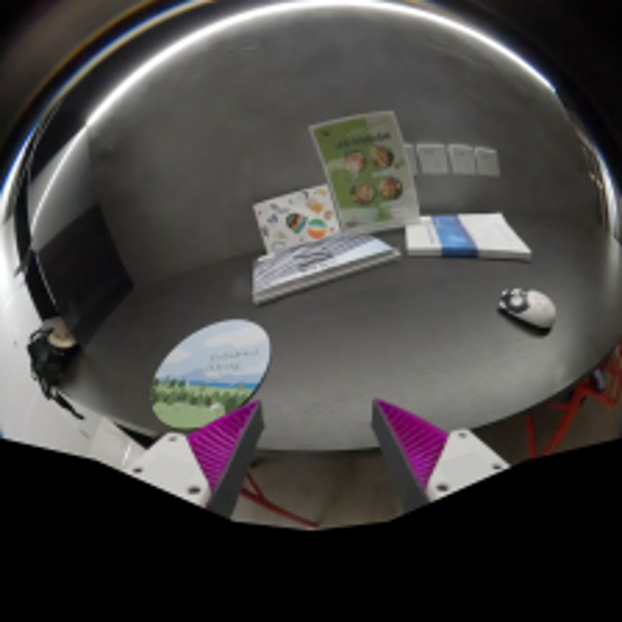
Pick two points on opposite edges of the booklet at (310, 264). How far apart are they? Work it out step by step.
Physical size ~ 31.0 cm
Opposite edges: (253, 283), (383, 240)
Apparent size = sqrt((383 - 253)**2 + (283 - 240)**2) = 137 px
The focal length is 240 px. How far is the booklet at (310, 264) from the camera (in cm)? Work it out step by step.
Distance = focal length * physical size / apparent size = 240 * 31.0 / 137 = 54.3 cm
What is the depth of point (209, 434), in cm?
10.5
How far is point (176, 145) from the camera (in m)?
0.540
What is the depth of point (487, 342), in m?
0.241
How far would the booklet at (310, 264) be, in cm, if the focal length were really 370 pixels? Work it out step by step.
Distance = focal length * physical size / apparent size = 370 * 31.0 / 137 = 83.7 cm
